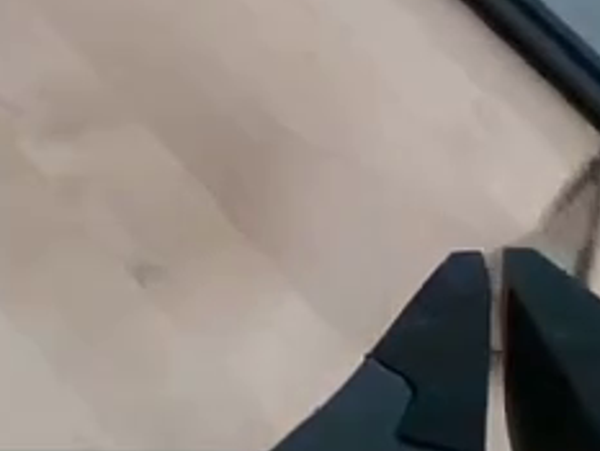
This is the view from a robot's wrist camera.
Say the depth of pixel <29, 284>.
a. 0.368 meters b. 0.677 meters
a. 0.368 meters
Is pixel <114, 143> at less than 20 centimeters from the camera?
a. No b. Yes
a. No
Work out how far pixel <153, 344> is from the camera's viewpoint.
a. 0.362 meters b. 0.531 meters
a. 0.362 meters
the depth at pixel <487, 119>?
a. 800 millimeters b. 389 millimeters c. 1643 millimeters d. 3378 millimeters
b. 389 millimeters
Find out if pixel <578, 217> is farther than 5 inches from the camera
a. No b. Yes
b. Yes
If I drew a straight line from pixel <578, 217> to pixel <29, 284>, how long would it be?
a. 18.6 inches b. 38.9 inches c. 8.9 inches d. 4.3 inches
c. 8.9 inches
